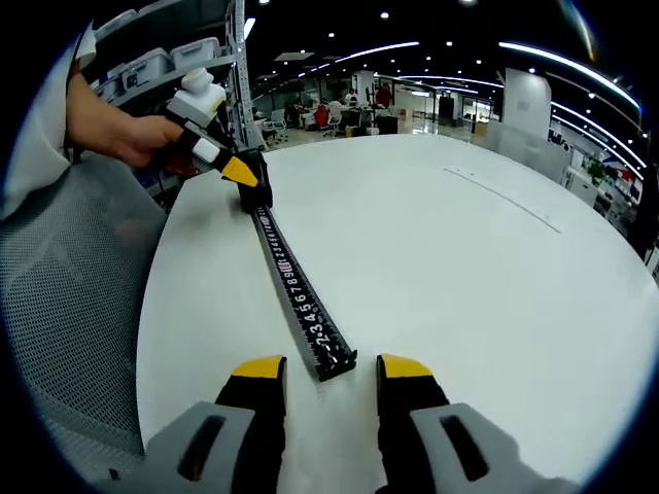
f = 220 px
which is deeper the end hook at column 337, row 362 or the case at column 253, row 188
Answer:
case
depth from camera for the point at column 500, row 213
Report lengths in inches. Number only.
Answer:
10.5
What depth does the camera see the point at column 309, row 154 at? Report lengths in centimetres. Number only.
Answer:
53.6
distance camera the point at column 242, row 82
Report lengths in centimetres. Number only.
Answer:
73.1
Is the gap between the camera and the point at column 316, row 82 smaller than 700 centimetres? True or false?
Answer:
true
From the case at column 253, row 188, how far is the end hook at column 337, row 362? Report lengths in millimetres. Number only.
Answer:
246
